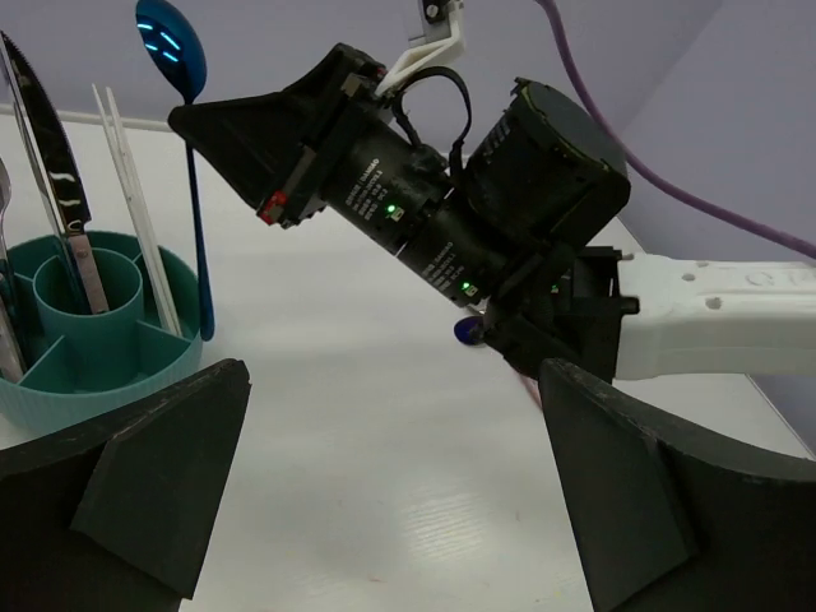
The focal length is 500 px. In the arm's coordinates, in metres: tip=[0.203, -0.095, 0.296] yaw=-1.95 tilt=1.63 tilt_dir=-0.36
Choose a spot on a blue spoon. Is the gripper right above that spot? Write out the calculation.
Blue spoon: at (174, 47)
Going straight down, the gripper lands at: (263, 599)
Error right in the picture ≈ -0.124 m
Error up in the picture ≈ 0.203 m
Picture right, in the arm's axes = (cos(yaw), sin(yaw)) = (cos(-1.95), sin(-1.95)) = (-0.370, -0.929)
Picture up, in the arm's axes = (-sin(yaw), cos(yaw)) = (0.929, -0.370)
Move = error right × picture right + error up × picture up = -0.124 × (-0.370, -0.929) + 0.203 × (0.929, -0.370) = (0.234, 0.040) m
Target = tip + move = (0.203, -0.095) + (0.234, 0.040) = (0.437, -0.055) m
Length of the move = √(0.234² + 0.040²) = 0.237 m
Lined up (within 0.02 m)? 0.237 ≥ 0.02, so no
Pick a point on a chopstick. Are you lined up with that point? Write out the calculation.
Chopstick: at (117, 139)
Going straight down, the gripper lands at: (263, 599)
Error right in the picture ≈ -0.180 m
Error up in the picture ≈ 0.259 m
Picture right, in the arm's axes = (cos(yaw), sin(yaw)) = (cos(-1.95), sin(-1.95)) = (-0.370, -0.929)
Picture up, in the arm's axes = (-sin(yaw), cos(yaw)) = (0.929, -0.370)
Move = error right × picture right + error up × picture up = -0.180 × (-0.370, -0.929) + 0.259 × (0.929, -0.370) = (0.307, 0.071) m
Target = tip + move = (0.203, -0.095) + (0.307, 0.071) = (0.510, -0.024) m
Length of the move = √(0.307² + 0.071²) = 0.315 m
Lined up (within 0.02 m)? 0.315 ≥ 0.02, so no
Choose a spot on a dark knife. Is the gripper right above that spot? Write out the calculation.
Dark knife: at (58, 175)
Going straight down, the gripper lands at: (263, 599)
Error right in the picture ≈ -0.187 m
Error up in the picture ≈ 0.186 m
Picture right, in the arm's axes = (cos(yaw), sin(yaw)) = (cos(-1.95), sin(-1.95)) = (-0.370, -0.929)
Picture up, in the arm's axes = (-sin(yaw), cos(yaw)) = (0.929, -0.370)
Move = error right × picture right + error up × picture up = -0.187 × (-0.370, -0.929) + 0.186 × (0.929, -0.370) = (0.242, 0.105) m
Target = tip + move = (0.203, -0.095) + (0.242, 0.105) = (0.445, 0.010) m
Length of the move = √(0.242² + 0.105²) = 0.264 m
Lined up (within 0.02 m)? 0.264 ≥ 0.02, so no
